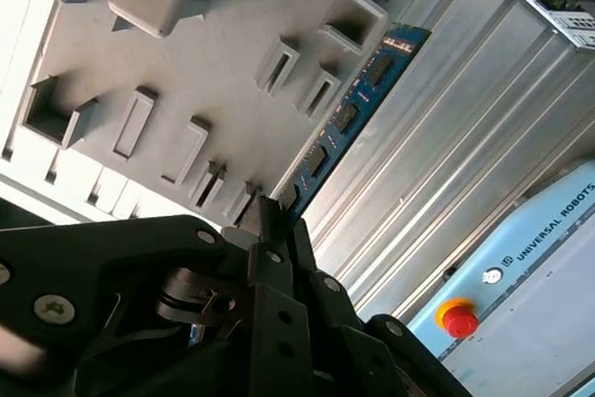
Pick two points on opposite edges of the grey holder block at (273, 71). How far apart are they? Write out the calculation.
True size: about 3.7 cm
Endpoints: (263, 89), (289, 44)
Size in pixels = sqrt((289 - 263)^2 + (89 - 44)^2) = 52 px
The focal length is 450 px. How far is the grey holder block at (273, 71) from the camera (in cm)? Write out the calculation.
Distance = focal length * true size / size in pixels = 450 * 3.7 / 52 = 32.0 cm
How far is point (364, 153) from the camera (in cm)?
37.5
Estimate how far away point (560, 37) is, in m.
0.327
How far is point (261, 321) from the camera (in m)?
0.095
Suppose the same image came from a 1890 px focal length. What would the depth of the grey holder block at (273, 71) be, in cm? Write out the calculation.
Distance = focal length * true size / size in pixels = 1890 * 3.7 / 52 = 134.5 cm
